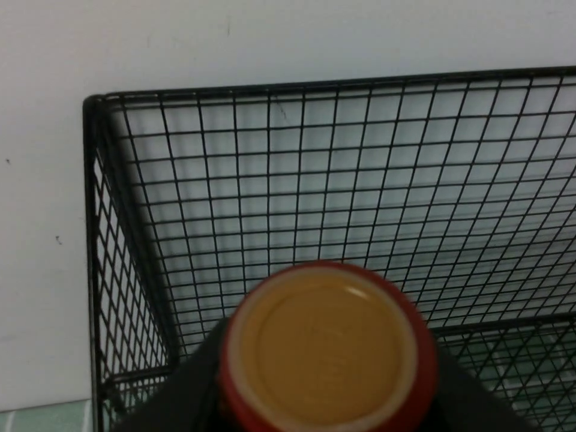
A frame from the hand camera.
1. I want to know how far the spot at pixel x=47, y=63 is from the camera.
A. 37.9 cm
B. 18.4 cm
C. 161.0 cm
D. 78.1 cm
B
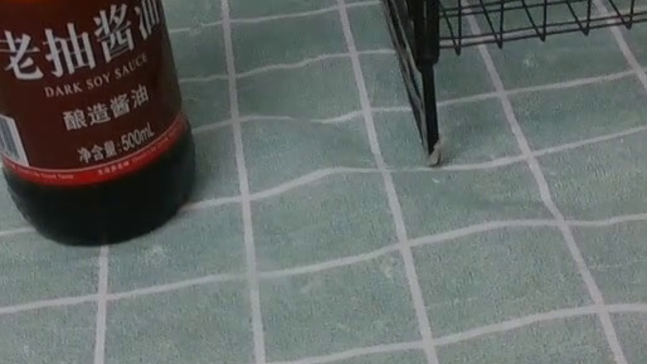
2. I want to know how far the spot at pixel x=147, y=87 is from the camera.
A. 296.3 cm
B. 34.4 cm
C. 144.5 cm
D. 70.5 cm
B
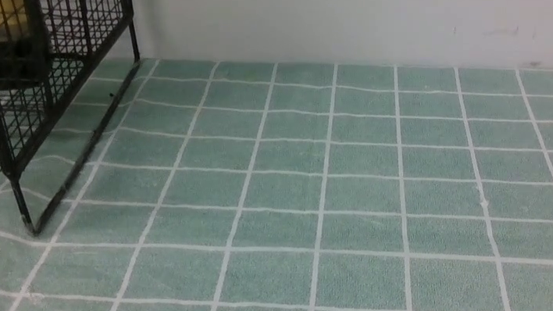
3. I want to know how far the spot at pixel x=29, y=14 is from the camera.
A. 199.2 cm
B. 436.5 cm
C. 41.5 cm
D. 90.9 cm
C
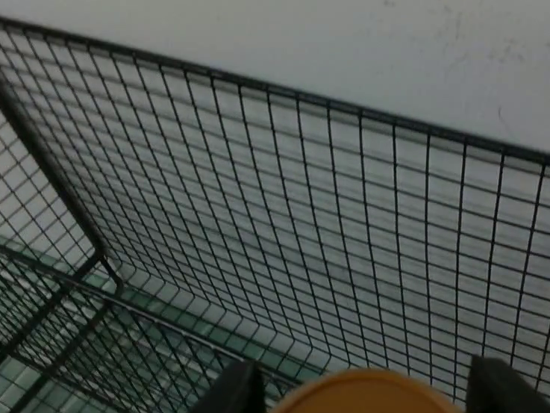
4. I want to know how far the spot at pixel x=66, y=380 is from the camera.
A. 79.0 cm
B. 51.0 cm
B
